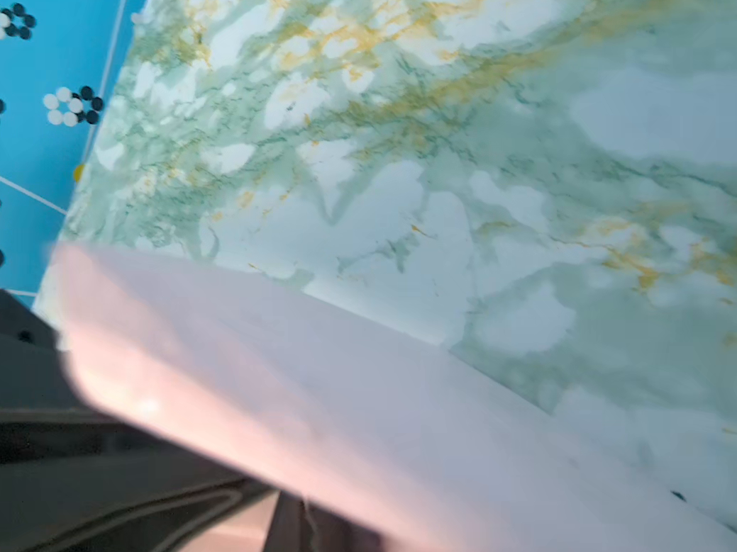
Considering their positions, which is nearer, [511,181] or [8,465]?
[8,465]

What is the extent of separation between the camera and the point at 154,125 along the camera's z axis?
17.15 inches

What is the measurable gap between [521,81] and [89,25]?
565mm

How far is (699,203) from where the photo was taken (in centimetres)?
19.5

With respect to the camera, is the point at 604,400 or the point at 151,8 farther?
the point at 151,8

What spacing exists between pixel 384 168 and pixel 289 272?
8.5 centimetres

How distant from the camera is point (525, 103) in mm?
238

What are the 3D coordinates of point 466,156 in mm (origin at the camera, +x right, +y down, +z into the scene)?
(48, -58, 249)

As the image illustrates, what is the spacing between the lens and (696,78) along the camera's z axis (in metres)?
0.203

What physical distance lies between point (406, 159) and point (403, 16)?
3.65 inches

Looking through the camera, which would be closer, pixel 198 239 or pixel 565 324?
pixel 565 324

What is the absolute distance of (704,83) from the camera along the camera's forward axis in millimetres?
201

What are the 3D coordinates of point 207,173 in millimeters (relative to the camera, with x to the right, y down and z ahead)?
(-132, -79, 369)

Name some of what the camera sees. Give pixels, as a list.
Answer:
- blurred pink sheet (429, 433)

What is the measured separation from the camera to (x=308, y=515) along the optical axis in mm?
83

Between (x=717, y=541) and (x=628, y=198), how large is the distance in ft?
0.370

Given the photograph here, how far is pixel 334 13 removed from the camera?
0.325m

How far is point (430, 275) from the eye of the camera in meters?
0.247
